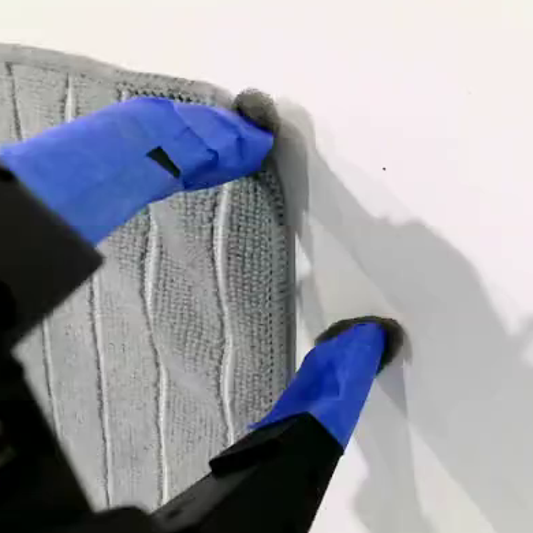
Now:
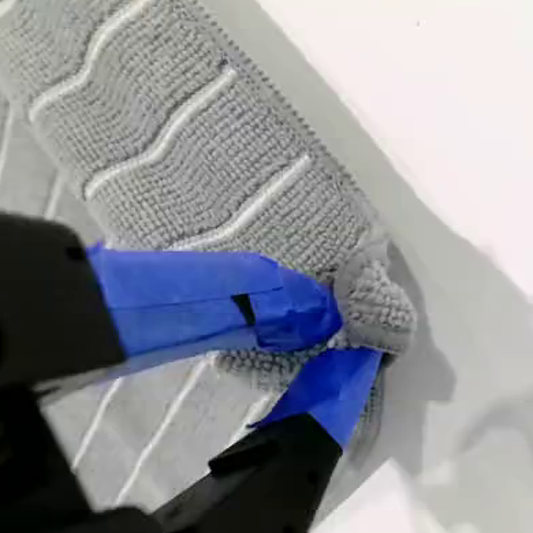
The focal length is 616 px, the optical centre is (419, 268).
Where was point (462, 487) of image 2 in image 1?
out of view
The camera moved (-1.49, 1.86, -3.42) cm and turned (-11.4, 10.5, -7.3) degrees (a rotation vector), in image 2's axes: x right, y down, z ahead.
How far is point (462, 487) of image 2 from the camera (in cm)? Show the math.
Match in image 1: out of view, so can't triangulate
Depth by eye ≈ 18.3 cm
